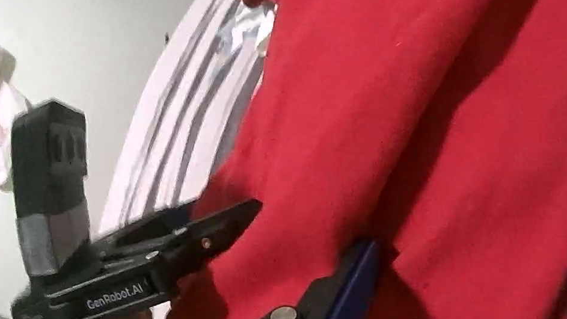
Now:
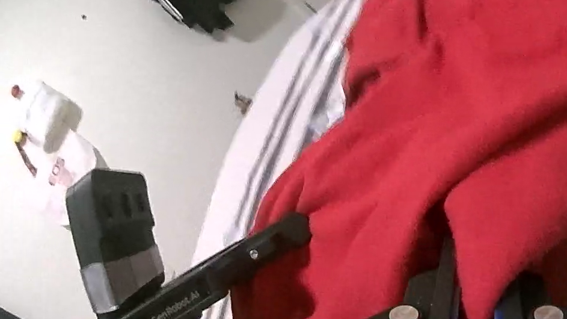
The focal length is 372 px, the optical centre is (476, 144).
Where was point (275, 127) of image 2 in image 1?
[187, 48]
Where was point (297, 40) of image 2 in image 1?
out of view
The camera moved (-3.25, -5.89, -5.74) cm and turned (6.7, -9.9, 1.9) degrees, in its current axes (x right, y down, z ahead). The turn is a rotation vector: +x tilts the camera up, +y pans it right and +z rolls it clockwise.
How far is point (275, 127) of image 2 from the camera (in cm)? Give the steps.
Match in image 1: (187, 48)
Lens distortion: too large to triangulate
Estimated depth ≈ 66.4 cm
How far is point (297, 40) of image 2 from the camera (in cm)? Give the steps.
Match in image 1: out of view, so can't triangulate
Estimated depth ≈ 94.8 cm
